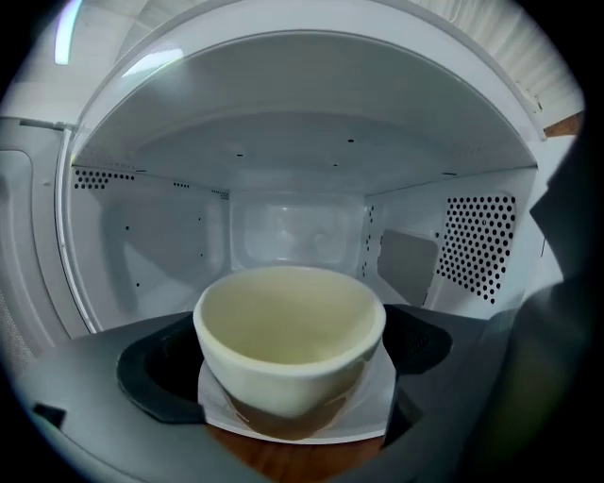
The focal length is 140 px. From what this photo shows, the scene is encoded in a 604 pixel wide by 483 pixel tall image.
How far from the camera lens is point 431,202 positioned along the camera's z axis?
0.221 m

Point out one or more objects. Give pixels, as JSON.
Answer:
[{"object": "cup", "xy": [287, 330]}, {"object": "microwave", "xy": [302, 190]}]
